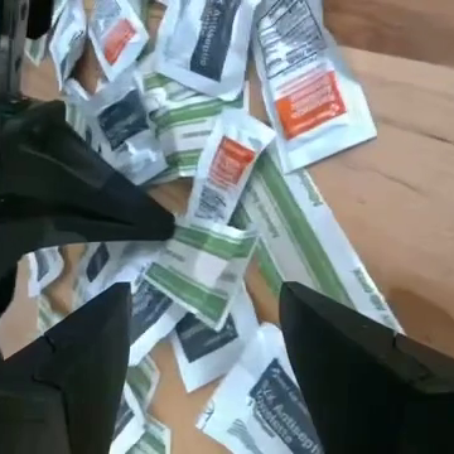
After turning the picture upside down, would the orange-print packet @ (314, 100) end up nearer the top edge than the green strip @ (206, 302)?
no
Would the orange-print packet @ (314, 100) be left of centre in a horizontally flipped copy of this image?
yes
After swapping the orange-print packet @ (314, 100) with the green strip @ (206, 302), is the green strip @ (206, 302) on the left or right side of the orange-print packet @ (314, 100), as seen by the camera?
right
